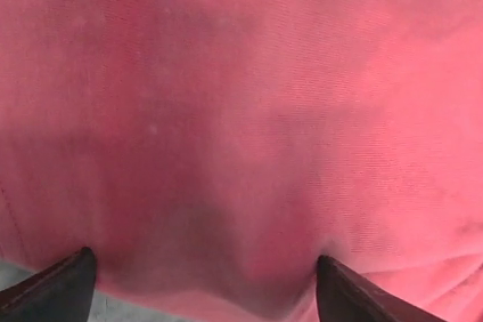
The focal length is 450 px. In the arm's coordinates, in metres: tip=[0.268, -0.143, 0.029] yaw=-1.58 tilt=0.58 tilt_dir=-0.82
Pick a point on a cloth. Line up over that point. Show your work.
Cloth: pixel (217, 110)
Spot straight below the gripper: (203, 262)
Offset right in the image ≈ 0.005 m
Offset up in the image ≈ 0.052 m
Image right, in the arm's axes = (cos(yaw), sin(yaw)) = (cos(-1.58), sin(-1.58)) = (-0.009, -1.000)
Image up, in the arm's axes = (-sin(yaw), cos(yaw)) = (1.000, -0.009)
Move = offset right × image right + offset up × image up = 0.005 × (-0.009, -1.000) + 0.052 × (1.000, -0.009) = (0.052, -0.005) m
New position = tip + move = (0.268, -0.143) + (0.052, -0.005) = (0.320, -0.148) m
Distance to move = √(0.052² + (-0.005)²) = 0.052 m
Lined up before moving (within 0.02 m)? 0.052 ≥ 0.02, so no
